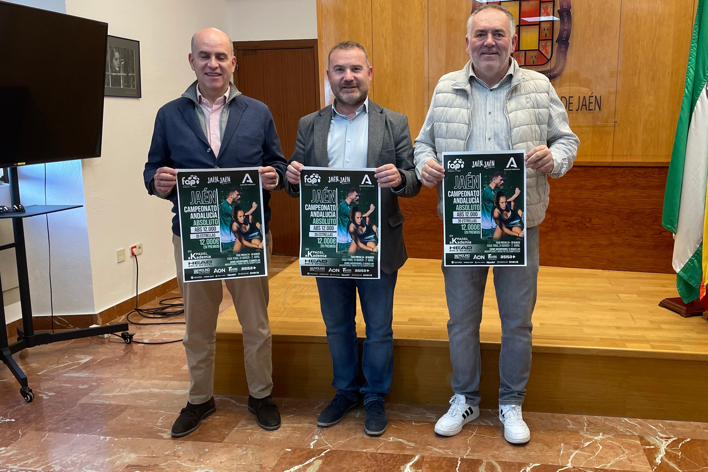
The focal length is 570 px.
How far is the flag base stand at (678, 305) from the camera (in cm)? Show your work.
Endpoints: (658, 305), (704, 309)
Physical size: about 23.2 cm
Size in the image = sqrt((704 - 658)^2 + (309 - 305)^2) = 46 px
Distance from the camera = focal length * physical size / size in the image = 570 * 23.2 / 46 = 287.5 cm
